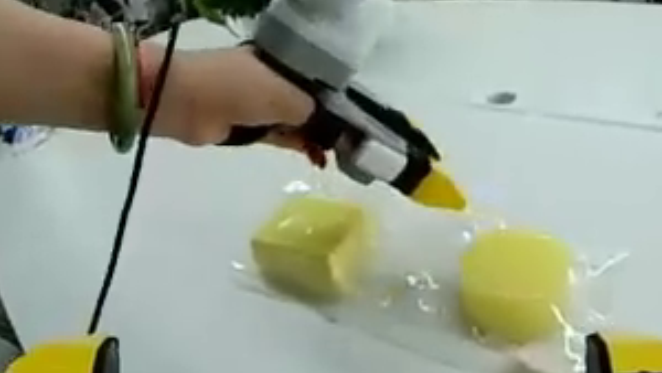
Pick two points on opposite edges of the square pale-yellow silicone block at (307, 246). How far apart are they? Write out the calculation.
Actual span ≈ 9.4 cm
Endpoints: (255, 236), (367, 258)
Span in the image = √((367 - 255)² + (258 - 236)²) = 114 px
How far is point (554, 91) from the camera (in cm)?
58.5
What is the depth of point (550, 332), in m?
0.26
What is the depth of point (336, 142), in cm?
29.3
